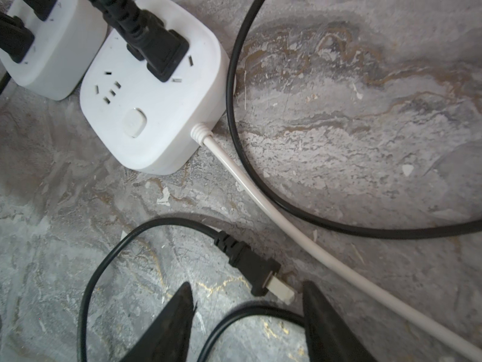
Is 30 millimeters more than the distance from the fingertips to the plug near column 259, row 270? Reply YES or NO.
YES
